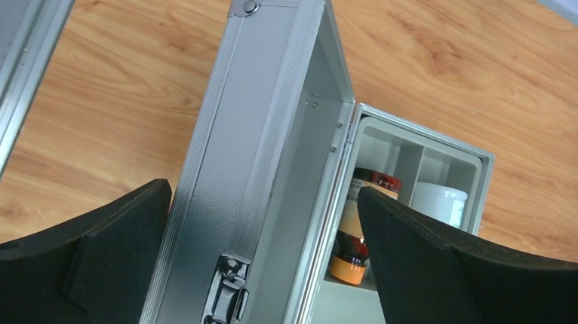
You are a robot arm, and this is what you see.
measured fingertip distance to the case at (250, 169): 1.8 cm
